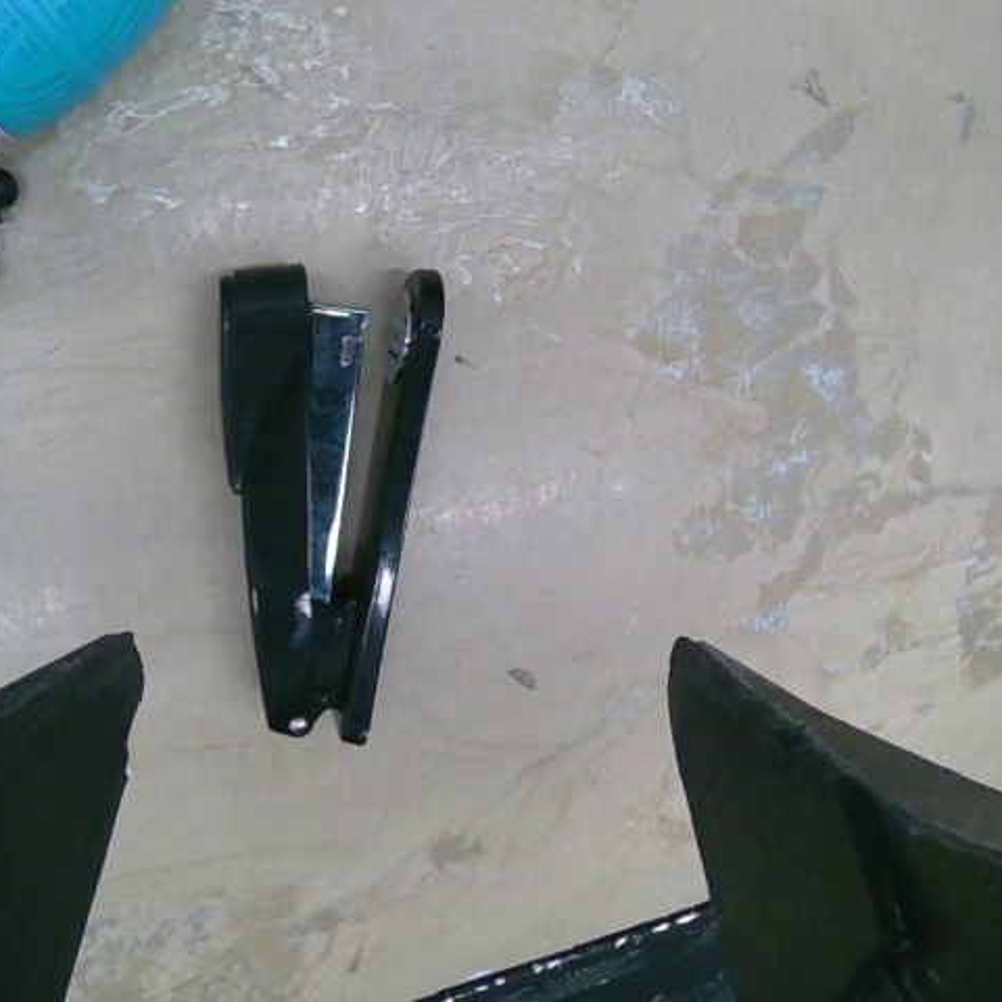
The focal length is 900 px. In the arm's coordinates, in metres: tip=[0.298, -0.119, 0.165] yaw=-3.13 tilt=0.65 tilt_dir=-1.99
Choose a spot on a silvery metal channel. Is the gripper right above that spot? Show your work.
Silvery metal channel: pixel (337, 466)
Spot straight below the gripper: (286, 483)
Gap right in the image ≈ 0.016 m
Gap up in the image ≈ 0.005 m
Image right, in the arm's axes = (cos(yaw), sin(yaw)) = (cos(-3.13), sin(-3.13)) = (-1.000, -0.012)
Image up, in the arm's axes = (-sin(yaw), cos(yaw)) = (0.012, -1.000)
Move = gap right · image right + gap up · image up = 0.016 · (-1.000, -0.012) + 0.005 · (0.012, -1.000) = (-0.016, -0.005) m
Target = tip + move = (0.298, -0.119) + (-0.016, -0.005) = (0.282, -0.124) m
Length of the move = √((-0.016)² + (-0.005)²) = 0.017 m
Lined up (within 0.02 m)? 0.017 < 0.02, so yes
